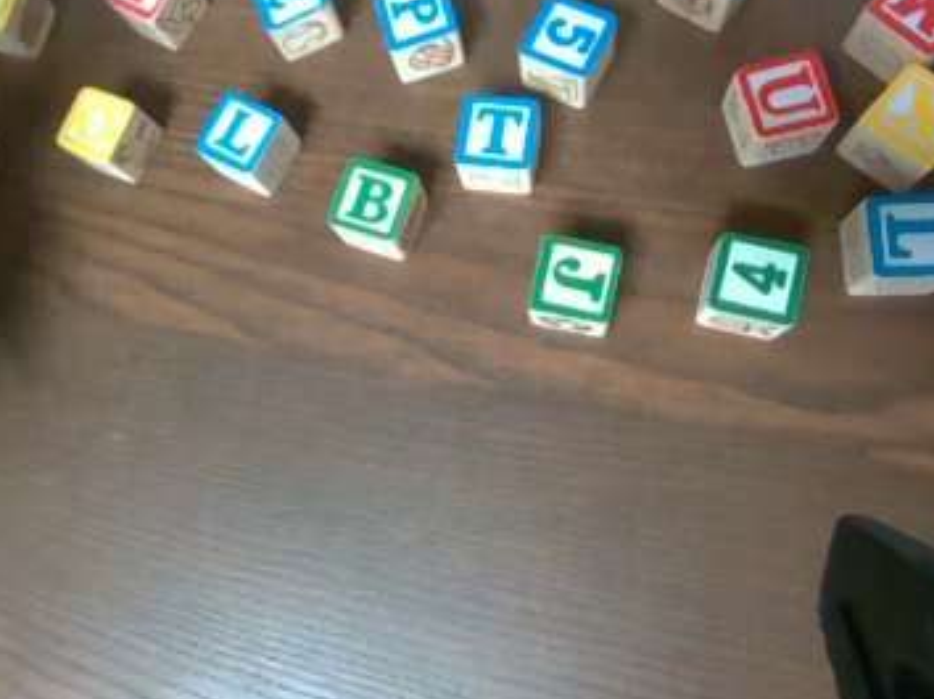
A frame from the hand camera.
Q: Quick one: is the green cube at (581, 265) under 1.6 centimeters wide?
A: no
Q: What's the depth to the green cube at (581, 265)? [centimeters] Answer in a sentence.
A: The green cube at (581, 265) sits about 32.0 centimeters away.
